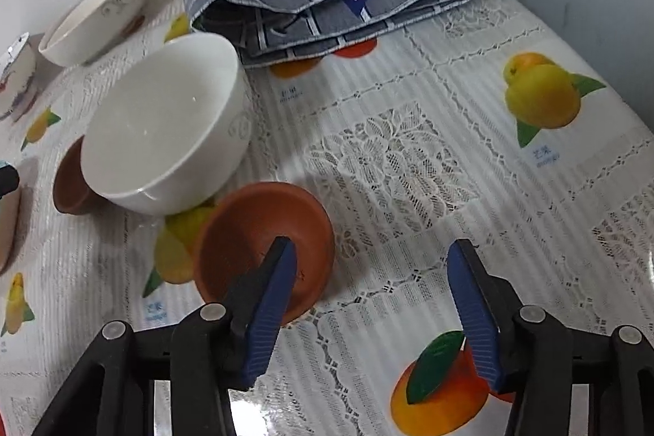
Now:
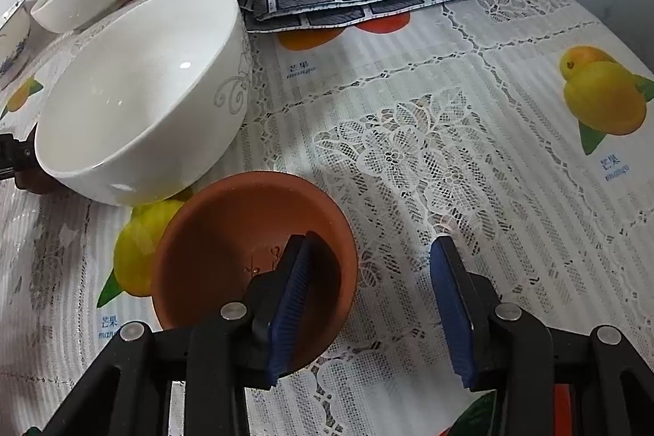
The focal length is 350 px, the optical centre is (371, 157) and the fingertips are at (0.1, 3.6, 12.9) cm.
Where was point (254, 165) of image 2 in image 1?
[260, 175]
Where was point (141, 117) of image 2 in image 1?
[169, 147]
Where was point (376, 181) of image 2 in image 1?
[352, 179]
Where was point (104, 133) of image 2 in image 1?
[140, 161]
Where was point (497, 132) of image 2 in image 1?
[447, 134]
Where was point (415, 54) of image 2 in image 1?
[381, 75]
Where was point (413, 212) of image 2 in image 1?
[380, 199]
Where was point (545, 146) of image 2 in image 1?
[485, 143]
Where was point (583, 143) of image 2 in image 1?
[519, 138]
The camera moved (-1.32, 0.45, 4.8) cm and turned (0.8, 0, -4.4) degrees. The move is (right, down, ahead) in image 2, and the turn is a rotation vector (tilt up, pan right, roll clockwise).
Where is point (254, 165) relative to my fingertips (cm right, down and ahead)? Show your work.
Match in image 1: (260, 175)
Lens distortion: small
Corrected for the turn = (260, 175) rotated by (-0.8, 0, 4.4) degrees = (259, 171)
Parallax in y = 171 − 165 = 6 px, too small to triangulate
Depth by eye ≈ 15.7 cm
Right of the camera ≈ -5.5 cm
Down from the camera ≈ 0.4 cm
Offset = (right, down, depth) − fingertips = (-5.5, 0.4, 15.7) − (0.1, 3.6, 12.9) = (-5.6, -3.2, 2.8) cm
Would the fingertips close on that exact spot? no
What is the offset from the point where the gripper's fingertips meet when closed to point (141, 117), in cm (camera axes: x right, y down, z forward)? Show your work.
Match in image 1: (169, 147)
Lens distortion: too large to triangulate
Depth by eye ≈ 16.8 cm
Right of the camera ≈ -13.2 cm
Down from the camera ≈ -2.3 cm
Offset = (right, down, depth) − fingertips = (-13.2, -2.3, 16.8) − (0.1, 3.6, 12.9) = (-13.3, -5.9, 3.9) cm
Would the fingertips close on that exact spot? no
